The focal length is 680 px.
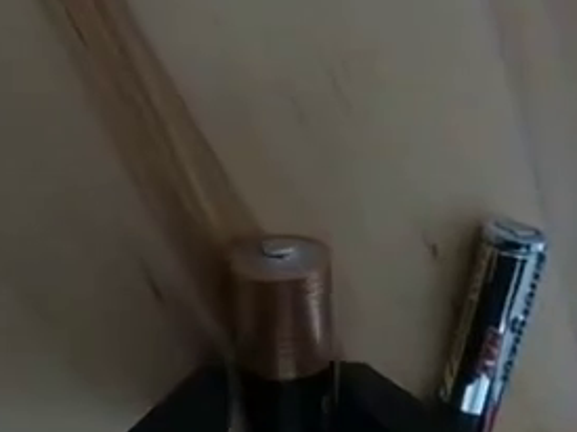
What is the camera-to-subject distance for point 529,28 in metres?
0.10

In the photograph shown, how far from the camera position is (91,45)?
75 mm

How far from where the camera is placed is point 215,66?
3.19 inches

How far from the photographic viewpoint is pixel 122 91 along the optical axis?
78mm

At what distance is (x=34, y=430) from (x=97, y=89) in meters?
0.05

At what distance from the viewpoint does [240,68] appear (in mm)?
83

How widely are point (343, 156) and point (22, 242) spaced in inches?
1.67

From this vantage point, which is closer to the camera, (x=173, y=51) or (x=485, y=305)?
(x=173, y=51)

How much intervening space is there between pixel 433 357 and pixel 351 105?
0.04m

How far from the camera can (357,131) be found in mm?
92

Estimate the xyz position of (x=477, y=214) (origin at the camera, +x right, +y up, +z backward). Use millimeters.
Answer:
(27, 0, -104)

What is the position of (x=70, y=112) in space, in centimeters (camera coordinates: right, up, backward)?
(-2.5, 1.2, -7.6)

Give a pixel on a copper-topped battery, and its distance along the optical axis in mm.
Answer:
(280, 370), 90 mm

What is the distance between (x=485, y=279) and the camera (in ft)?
0.34

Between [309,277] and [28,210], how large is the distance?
0.117 ft

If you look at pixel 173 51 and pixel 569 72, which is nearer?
pixel 173 51

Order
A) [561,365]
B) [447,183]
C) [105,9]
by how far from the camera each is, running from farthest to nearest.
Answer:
[561,365]
[447,183]
[105,9]

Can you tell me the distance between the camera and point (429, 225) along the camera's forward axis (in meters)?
0.10
